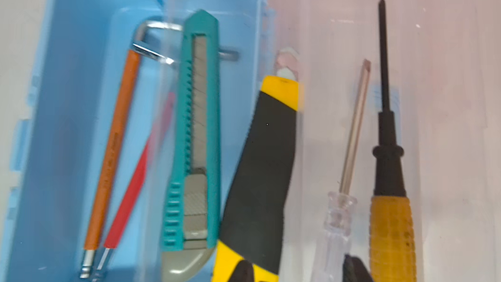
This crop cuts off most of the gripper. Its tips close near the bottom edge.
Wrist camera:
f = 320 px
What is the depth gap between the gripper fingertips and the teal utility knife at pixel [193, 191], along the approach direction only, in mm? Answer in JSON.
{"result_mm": 84}

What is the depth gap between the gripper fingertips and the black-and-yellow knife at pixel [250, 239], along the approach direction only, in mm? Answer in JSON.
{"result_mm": 68}

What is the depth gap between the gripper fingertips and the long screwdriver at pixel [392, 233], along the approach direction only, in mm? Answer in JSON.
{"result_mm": 47}

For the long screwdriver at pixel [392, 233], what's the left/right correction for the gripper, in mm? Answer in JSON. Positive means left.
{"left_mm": -50}

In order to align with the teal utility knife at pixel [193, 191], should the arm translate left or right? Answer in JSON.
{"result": "left"}

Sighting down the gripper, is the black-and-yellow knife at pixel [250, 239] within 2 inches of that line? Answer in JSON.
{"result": false}

